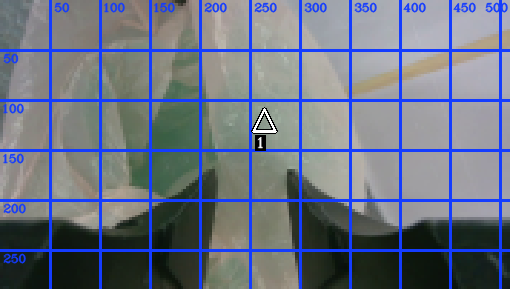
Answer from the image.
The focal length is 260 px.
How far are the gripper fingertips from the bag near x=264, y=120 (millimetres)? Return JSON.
{"estimate_mm": 32}
